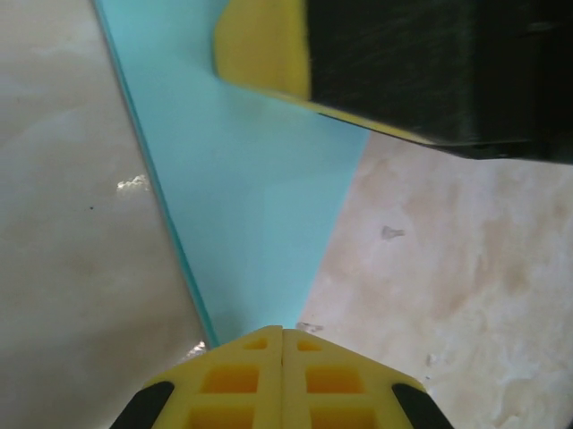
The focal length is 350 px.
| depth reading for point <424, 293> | 16 cm. |
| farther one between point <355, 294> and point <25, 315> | Point <355, 294>. |
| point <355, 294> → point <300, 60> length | 10 cm. |
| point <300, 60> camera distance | 6 cm. |
